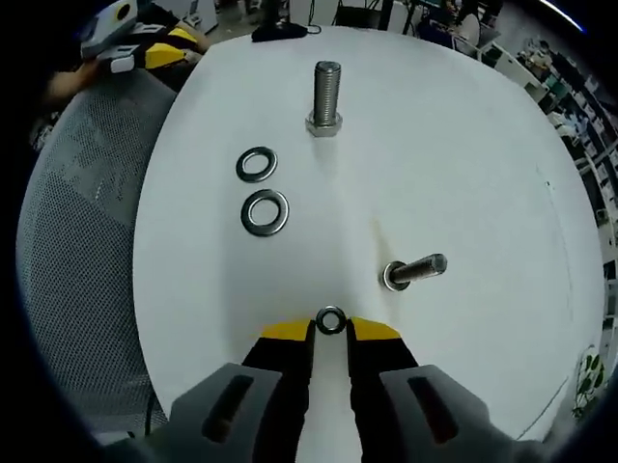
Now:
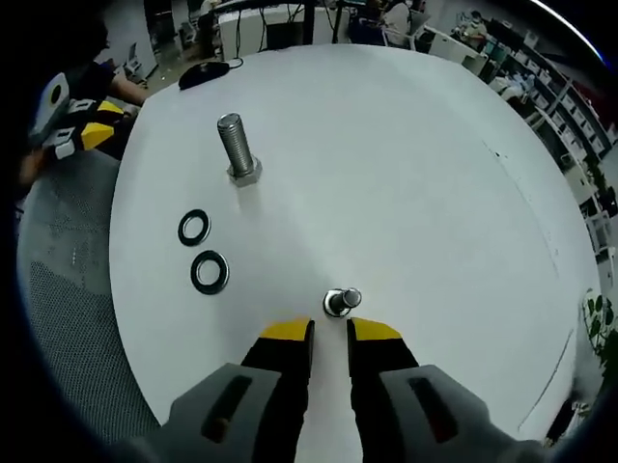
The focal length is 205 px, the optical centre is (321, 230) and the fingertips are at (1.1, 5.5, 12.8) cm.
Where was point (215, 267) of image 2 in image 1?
[273, 208]
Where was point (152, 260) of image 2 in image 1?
[196, 190]
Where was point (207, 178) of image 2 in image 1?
[279, 122]
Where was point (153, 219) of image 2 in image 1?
[208, 149]
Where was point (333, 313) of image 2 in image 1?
[390, 286]
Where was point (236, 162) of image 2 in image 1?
[320, 110]
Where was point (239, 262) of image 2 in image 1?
[303, 209]
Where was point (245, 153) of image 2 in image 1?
[333, 104]
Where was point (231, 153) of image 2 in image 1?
[318, 98]
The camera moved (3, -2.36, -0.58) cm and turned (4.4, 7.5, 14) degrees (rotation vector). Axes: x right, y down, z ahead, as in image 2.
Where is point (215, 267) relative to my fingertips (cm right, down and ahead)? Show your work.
Match in image 1: (273, 208)
Lens distortion: too large to triangulate
Depth by eye ~ 14.6 cm
Right of the camera ~ -8.4 cm
Down from the camera ~ 2.9 cm
Offset = (right, down, depth) - fingertips = (-8.4, 2.9, 14.6) - (1.1, 5.5, 12.8) = (-9.5, -2.6, 1.8) cm
If I closed now, would that point be between the fingertips? no
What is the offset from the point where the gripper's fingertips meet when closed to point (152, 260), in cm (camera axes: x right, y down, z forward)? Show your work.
Match in image 1: (196, 190)
Lens distortion: too large to triangulate
Depth by eye ~ 14.3 cm
Right of the camera ~ -16.1 cm
Down from the camera ~ 2.9 cm
Offset = (right, down, depth) - fingertips = (-16.1, 2.9, 14.3) - (1.1, 5.5, 12.8) = (-17.2, -2.6, 1.5) cm
If I closed now, would that point be between the fingertips? no
